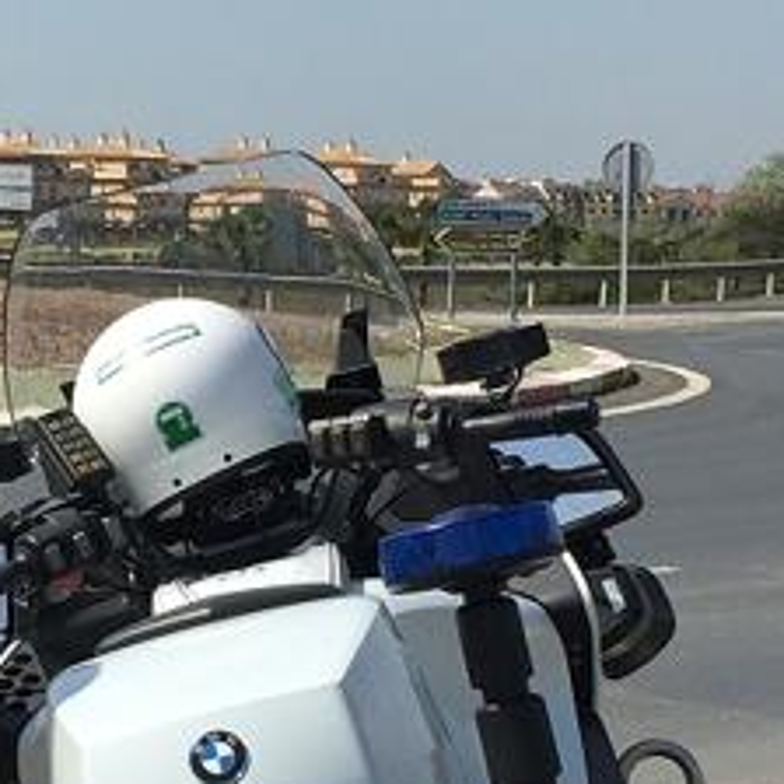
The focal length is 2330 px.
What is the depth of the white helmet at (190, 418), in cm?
287.9
